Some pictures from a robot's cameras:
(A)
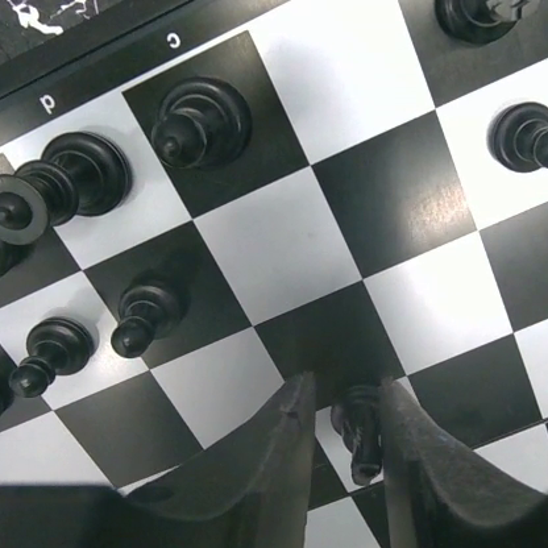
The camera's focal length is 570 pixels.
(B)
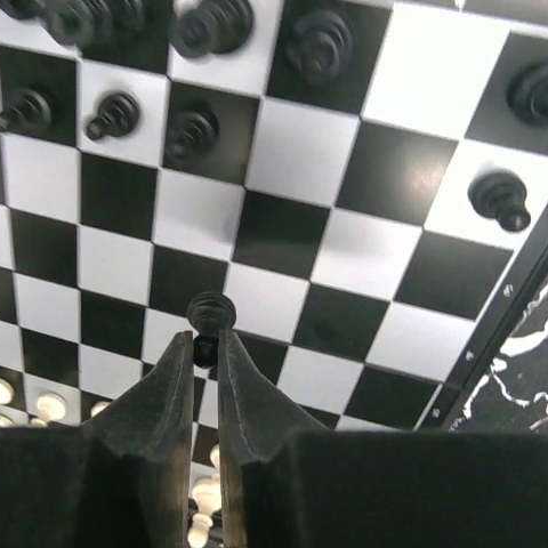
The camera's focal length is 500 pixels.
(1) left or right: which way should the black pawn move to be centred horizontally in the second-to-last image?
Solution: right
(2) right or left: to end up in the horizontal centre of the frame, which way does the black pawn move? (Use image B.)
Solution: right
